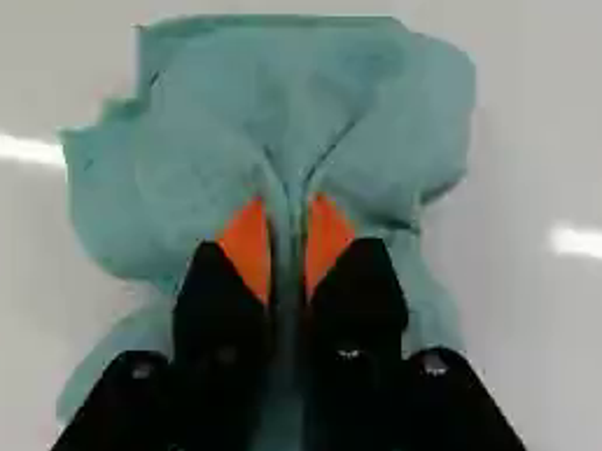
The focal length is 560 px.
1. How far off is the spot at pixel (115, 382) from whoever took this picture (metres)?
Roughly 0.13 m
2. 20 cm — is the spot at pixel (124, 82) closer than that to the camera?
No
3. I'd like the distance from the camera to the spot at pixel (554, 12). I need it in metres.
Roughly 0.32 m
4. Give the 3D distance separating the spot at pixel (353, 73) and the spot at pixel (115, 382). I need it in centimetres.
Roughly 13 cm
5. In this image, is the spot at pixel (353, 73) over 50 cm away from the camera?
No
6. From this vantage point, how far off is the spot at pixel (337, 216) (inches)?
Roughly 7 in
